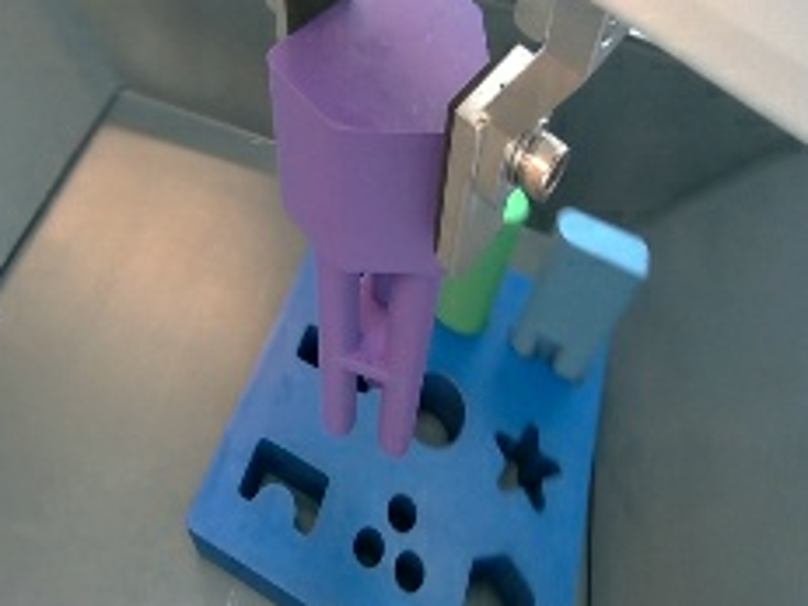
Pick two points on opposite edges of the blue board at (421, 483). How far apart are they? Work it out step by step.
Real size ~ 24.0 cm
Endpoints: (216, 454), (587, 508)
Apparent size = sqrt((587 - 216)**2 + (508 - 454)**2) = 375 px
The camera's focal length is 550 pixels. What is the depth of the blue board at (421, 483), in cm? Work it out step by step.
Distance = focal length * real size / apparent size = 550 * 24.0 / 375 = 35.2 cm
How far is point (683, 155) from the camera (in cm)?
44.1
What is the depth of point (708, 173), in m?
0.441
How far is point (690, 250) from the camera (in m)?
0.432
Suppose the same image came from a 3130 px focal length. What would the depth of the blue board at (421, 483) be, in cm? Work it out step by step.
Distance = focal length * real size / apparent size = 3130 * 24.0 / 375 = 200.3 cm
